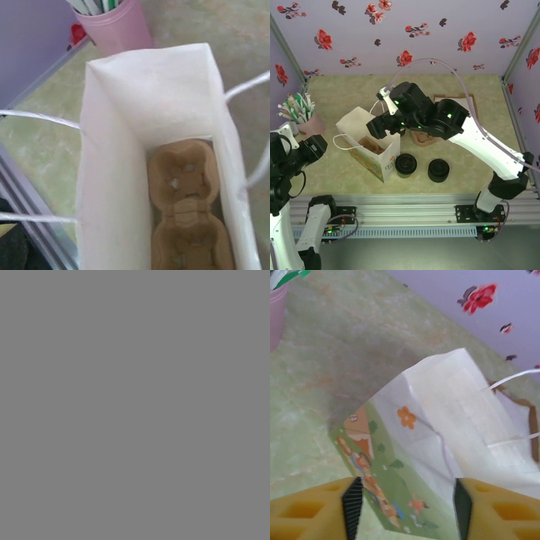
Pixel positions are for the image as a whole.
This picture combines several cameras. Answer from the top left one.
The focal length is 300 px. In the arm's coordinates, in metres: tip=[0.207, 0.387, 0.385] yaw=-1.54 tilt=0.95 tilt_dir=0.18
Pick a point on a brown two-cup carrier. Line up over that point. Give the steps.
Brown two-cup carrier: at (187, 225)
Going straight down, the gripper lands at: (219, 267)
Offset right in the image ≈ -0.036 m
Offset up in the image ≈ 0.051 m
Image right, in the arm's axes = (cos(yaw), sin(yaw)) = (cos(-1.54), sin(-1.54)) = (0.031, -1.000)
Image up, in the arm's axes = (-sin(yaw), cos(yaw)) = (1.000, 0.031)
Move = offset right * image right + offset up * image up = -0.036 * (0.031, -1.000) + 0.051 * (1.000, 0.031) = (0.050, 0.038) m
Target = tip + move = (0.207, 0.387) + (0.050, 0.038) = (0.257, 0.425) m
Distance to move = sqrt(0.050^2 + 0.038^2) = 0.063 m
Already lined up (within 0.02 m)? 0.063 >= 0.02, so no
